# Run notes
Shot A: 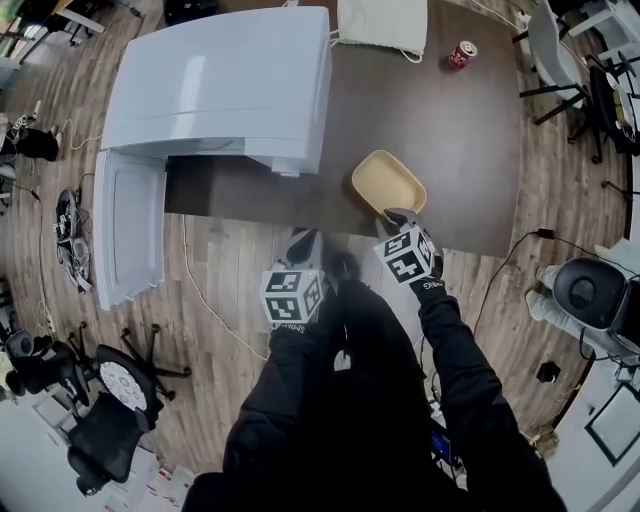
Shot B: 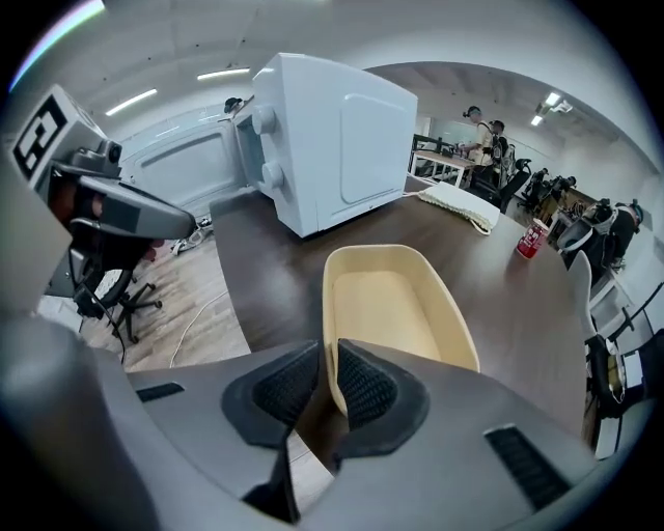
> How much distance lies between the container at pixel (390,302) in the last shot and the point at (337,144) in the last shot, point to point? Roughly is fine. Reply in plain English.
Close to 8 inches.
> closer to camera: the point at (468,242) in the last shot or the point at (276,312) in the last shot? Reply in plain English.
The closer one is the point at (276,312) in the last shot.
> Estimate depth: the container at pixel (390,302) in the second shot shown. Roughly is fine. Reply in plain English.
Roughly 6 inches.
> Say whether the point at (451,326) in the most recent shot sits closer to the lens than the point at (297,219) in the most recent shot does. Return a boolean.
true
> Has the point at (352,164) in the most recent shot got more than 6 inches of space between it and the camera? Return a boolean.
true
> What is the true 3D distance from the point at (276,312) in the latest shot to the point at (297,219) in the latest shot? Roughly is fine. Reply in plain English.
About 5 inches apart.
